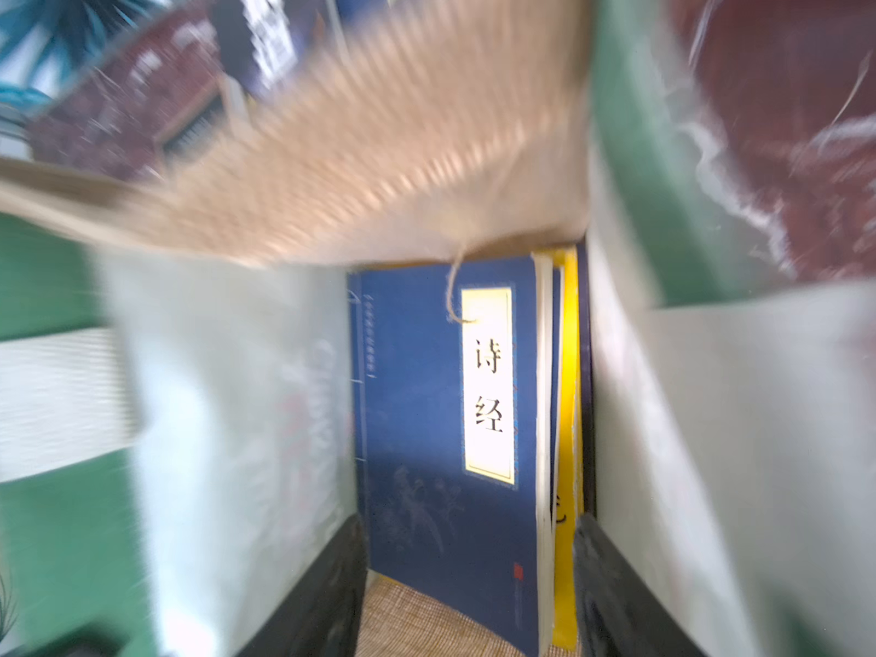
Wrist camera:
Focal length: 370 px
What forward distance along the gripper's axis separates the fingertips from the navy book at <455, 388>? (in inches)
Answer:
4 inches in the pointing direction.
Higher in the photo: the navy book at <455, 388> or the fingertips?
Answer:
In the photo, the navy book at <455, 388> appears higher than the fingertips.
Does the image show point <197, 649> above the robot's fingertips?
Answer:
No.
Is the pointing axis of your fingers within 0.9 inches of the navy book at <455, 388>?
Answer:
No.
